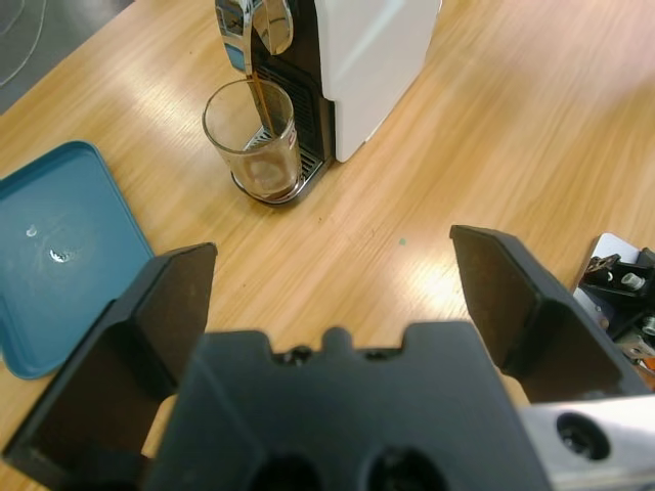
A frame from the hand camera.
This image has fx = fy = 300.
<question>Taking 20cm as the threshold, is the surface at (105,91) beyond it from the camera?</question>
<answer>yes</answer>
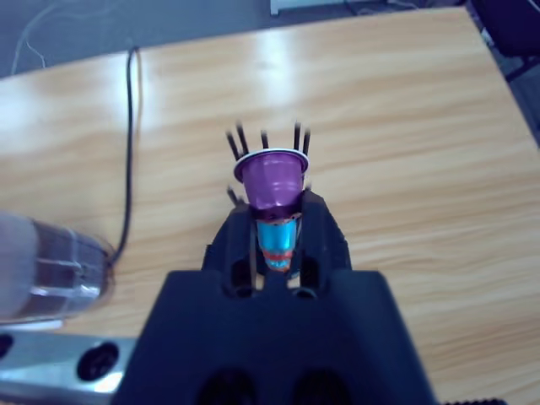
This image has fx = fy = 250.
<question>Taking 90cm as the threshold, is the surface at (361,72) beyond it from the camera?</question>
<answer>no</answer>
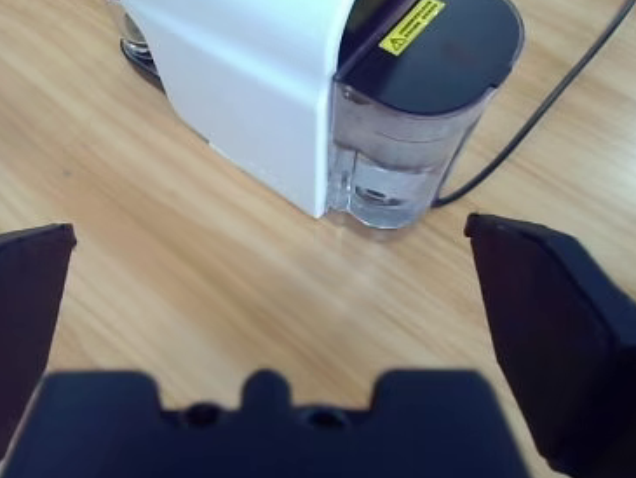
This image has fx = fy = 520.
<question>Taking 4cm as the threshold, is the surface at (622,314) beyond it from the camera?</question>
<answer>yes</answer>
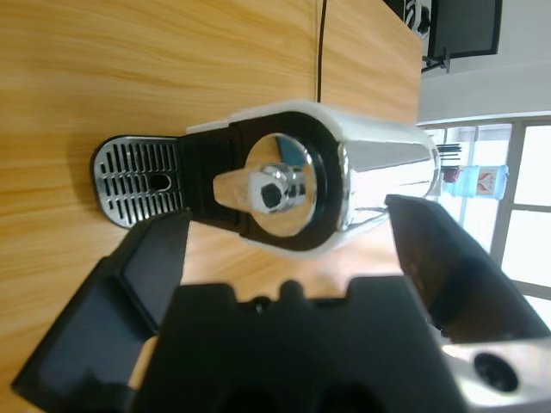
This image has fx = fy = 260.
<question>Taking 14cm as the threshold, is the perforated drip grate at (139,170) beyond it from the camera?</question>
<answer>yes</answer>
